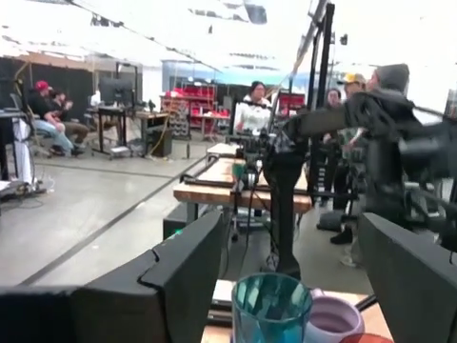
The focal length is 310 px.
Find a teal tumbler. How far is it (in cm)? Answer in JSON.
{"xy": [271, 298], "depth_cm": 38.4}
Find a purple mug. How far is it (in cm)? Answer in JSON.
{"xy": [335, 323], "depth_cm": 41.1}
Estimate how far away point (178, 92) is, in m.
5.577
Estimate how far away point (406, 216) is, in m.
0.462
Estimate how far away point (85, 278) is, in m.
2.219
